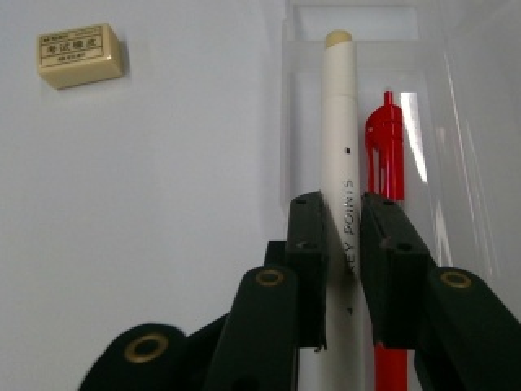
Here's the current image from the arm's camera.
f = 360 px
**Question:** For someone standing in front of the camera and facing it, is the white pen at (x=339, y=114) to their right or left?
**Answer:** left

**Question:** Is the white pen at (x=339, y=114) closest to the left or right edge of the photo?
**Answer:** right

